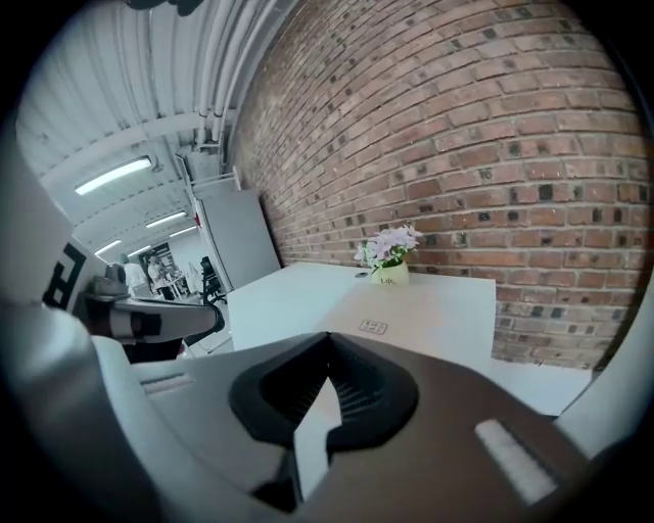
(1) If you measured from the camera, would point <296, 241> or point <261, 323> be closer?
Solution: point <261, 323>
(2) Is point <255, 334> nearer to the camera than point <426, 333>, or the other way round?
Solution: point <426, 333>
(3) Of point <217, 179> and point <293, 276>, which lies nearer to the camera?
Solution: point <293, 276>
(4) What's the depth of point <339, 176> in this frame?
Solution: 25.2 inches
